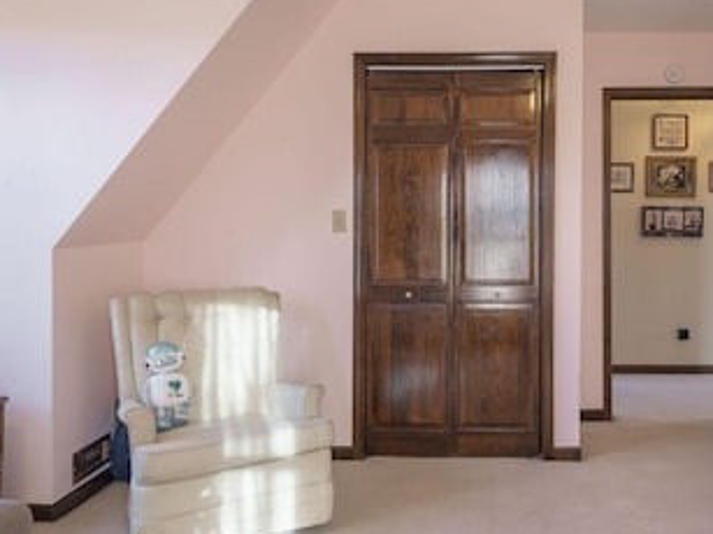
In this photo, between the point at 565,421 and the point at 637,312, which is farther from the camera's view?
the point at 637,312

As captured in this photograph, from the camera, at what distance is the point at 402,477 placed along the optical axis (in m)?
3.40

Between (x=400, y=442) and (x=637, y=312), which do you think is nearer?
(x=400, y=442)

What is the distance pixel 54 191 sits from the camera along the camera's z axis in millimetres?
3041

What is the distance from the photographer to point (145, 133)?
3026 millimetres

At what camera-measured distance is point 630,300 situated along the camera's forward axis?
6.01m

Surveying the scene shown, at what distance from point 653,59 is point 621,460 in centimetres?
257

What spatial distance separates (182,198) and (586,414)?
9.43 ft

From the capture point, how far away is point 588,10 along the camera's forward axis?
3842 mm

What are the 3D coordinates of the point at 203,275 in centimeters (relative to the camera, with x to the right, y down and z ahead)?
(-81, 4, 384)

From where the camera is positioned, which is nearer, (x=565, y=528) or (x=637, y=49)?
(x=565, y=528)

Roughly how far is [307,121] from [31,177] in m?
1.38

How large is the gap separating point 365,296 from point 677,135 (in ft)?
12.7

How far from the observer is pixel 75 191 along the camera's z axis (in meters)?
3.03

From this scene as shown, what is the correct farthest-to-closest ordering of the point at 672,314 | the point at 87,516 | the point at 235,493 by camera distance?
1. the point at 672,314
2. the point at 87,516
3. the point at 235,493

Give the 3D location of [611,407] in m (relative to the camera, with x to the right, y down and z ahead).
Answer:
(1.79, 0.98, 4.47)

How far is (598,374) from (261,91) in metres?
2.76

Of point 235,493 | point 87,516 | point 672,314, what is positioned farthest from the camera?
point 672,314

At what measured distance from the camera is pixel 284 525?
2.69 meters

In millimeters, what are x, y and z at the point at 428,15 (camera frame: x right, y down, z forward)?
(414, -1389, 3669)

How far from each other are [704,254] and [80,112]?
527 cm

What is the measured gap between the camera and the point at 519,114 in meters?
3.57

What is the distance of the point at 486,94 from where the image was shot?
3591 mm
